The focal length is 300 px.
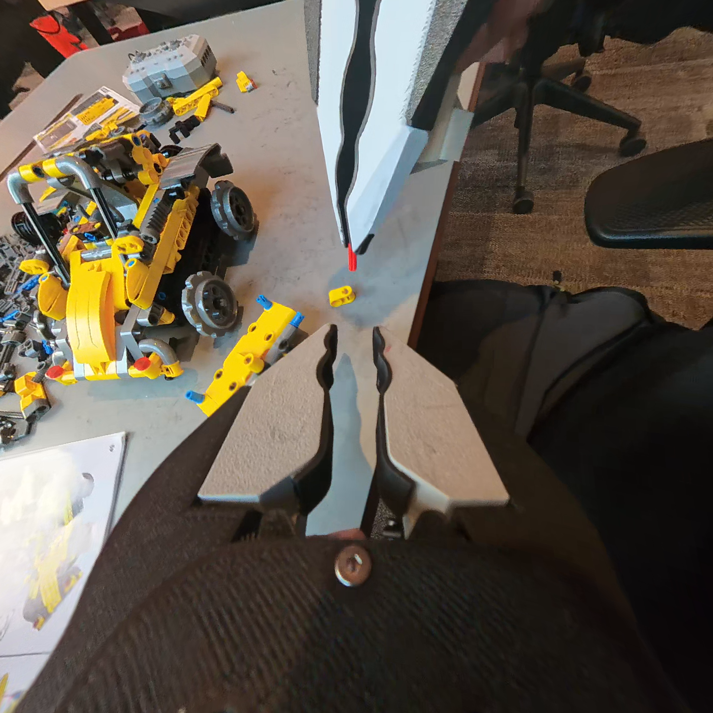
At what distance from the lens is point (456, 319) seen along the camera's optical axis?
26.8cm

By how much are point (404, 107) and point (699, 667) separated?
0.630 feet

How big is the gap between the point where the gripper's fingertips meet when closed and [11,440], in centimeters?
25.1

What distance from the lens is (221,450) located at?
0.074 metres

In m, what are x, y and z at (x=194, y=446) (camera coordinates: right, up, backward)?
(-0.040, -0.023, -0.075)

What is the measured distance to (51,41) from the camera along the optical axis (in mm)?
1650

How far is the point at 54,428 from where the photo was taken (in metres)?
0.202

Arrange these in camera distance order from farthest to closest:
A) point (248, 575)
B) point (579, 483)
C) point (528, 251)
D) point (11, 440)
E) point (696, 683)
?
1. point (528, 251)
2. point (11, 440)
3. point (579, 483)
4. point (696, 683)
5. point (248, 575)

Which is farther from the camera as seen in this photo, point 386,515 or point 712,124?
point 712,124

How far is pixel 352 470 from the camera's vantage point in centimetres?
14.6

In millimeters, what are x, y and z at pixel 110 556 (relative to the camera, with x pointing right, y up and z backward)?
(-45, -36, -54)

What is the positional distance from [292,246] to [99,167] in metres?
0.129

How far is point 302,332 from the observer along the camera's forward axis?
0.185m

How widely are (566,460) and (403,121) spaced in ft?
0.584

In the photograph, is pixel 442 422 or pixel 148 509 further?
pixel 442 422

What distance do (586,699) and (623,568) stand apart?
0.105 metres

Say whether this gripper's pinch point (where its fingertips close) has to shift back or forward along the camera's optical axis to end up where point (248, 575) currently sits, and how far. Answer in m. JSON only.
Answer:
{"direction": "back", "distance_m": 0.104}

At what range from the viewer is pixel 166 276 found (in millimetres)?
191

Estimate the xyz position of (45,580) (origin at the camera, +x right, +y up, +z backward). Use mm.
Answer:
(-163, -118, -157)

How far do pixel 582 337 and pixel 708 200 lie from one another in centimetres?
11.4

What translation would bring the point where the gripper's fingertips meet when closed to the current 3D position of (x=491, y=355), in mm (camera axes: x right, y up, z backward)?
(109, -14, -89)

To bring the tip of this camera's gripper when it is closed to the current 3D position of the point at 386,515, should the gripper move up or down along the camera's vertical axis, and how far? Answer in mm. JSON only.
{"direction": "down", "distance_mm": 93}

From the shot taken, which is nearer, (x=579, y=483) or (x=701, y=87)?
(x=579, y=483)

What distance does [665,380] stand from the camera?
0.138 m

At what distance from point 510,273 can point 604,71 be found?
101.5 cm

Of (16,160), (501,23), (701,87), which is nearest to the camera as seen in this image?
(501,23)

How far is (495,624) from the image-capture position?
1.71 inches
